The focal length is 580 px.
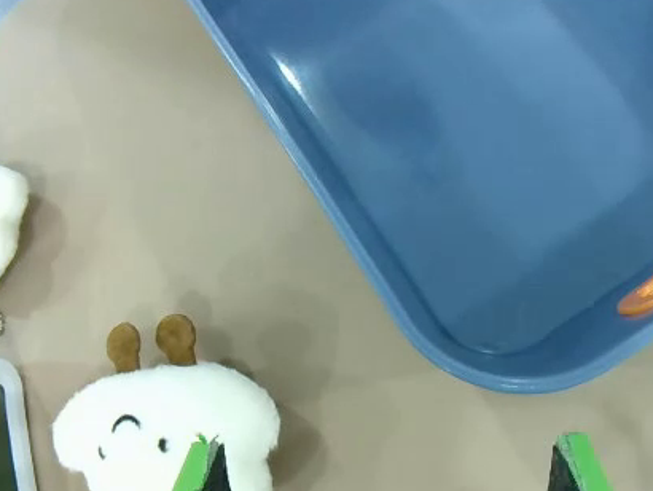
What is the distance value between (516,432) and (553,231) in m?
0.085

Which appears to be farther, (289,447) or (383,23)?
(383,23)

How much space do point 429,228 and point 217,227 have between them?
0.096 m

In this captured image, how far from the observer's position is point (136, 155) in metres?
0.281

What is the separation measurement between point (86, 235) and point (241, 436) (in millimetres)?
140

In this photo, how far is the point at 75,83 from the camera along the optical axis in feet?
0.988

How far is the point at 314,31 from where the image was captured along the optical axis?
0.269m

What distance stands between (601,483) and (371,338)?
14.1 centimetres

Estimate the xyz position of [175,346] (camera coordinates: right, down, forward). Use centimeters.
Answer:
(-6.1, 4.0, 22.4)

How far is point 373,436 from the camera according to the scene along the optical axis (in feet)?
0.755

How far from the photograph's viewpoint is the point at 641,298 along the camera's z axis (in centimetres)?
15.3

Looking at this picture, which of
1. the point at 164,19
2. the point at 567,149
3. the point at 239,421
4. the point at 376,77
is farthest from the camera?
the point at 164,19

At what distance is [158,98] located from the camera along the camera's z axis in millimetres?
285

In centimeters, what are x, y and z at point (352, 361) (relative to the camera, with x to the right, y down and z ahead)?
(1.1, 4.8, 23.8)

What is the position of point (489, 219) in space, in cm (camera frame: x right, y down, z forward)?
(6.8, -1.2, 23.5)

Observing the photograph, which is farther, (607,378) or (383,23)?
(383,23)

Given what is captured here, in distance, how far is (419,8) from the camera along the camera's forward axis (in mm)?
261

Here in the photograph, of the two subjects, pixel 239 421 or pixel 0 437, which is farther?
pixel 0 437

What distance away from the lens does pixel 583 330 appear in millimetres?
174

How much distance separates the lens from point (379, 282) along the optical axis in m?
0.144

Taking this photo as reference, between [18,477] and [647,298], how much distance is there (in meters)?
0.285

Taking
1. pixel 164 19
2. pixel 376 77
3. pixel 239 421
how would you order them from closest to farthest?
pixel 239 421 < pixel 376 77 < pixel 164 19

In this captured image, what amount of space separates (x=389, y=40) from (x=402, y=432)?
17.7cm
